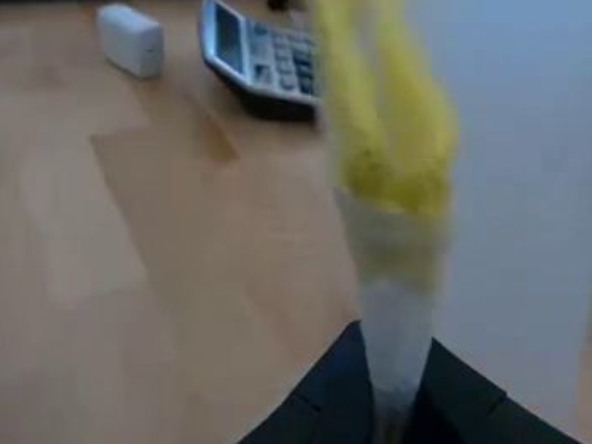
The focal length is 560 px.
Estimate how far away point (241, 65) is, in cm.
39.3
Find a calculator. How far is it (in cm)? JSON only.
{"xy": [260, 57], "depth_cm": 41.3}
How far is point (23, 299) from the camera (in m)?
0.256
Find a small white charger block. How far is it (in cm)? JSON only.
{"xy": [130, 33], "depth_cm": 40.2}
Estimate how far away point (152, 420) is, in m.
0.222
